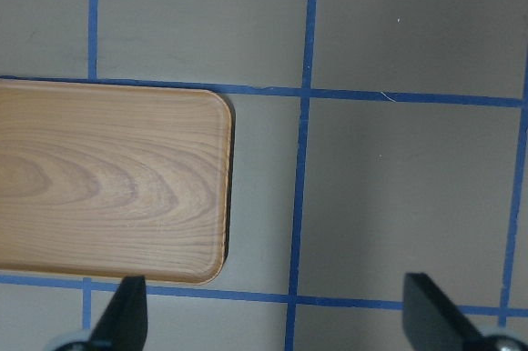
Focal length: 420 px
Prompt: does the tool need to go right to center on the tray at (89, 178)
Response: no

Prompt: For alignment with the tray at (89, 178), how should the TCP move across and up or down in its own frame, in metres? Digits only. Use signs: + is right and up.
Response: [-0.190, -0.032]

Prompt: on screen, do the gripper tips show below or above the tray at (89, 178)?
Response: below

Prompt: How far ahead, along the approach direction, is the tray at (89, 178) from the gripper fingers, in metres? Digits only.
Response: 0.330

